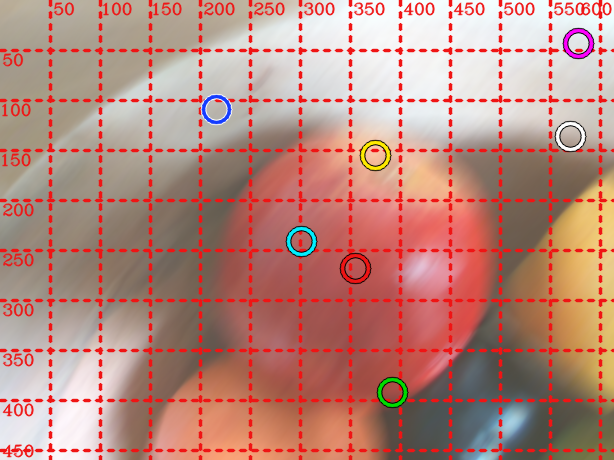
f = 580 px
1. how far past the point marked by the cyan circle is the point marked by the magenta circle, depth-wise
~0.025m
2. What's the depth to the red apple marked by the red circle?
~0.136m
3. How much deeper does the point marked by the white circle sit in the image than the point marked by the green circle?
~0.030m
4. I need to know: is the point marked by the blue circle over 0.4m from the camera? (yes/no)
No
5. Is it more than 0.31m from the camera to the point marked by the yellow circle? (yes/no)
No
